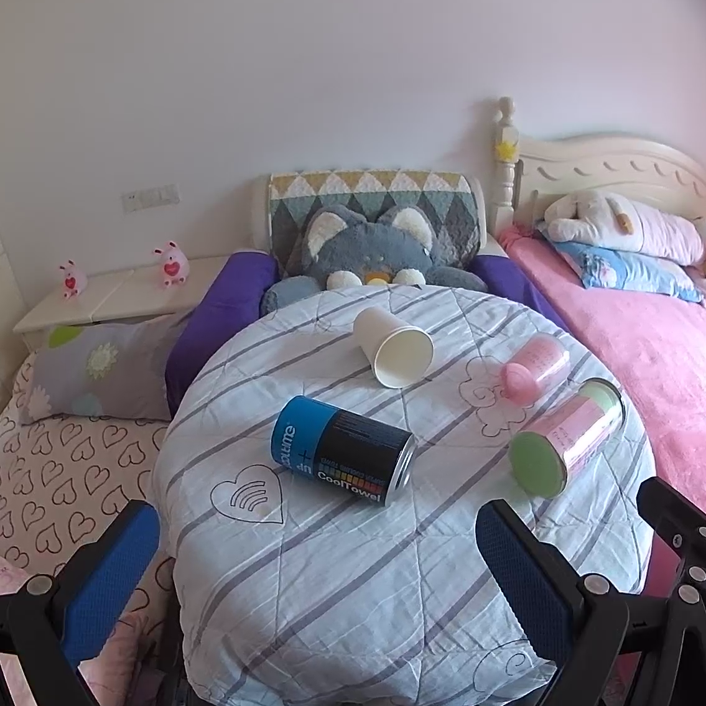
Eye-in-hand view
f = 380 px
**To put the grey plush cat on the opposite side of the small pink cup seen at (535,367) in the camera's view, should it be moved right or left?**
Right.

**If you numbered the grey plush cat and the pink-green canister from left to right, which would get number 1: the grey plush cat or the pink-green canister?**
The grey plush cat.

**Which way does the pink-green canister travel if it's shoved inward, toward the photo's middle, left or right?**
Left.

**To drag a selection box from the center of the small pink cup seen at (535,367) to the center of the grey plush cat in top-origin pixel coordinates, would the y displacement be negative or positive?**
Negative.

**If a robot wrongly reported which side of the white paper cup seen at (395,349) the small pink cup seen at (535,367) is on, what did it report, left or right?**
Left.

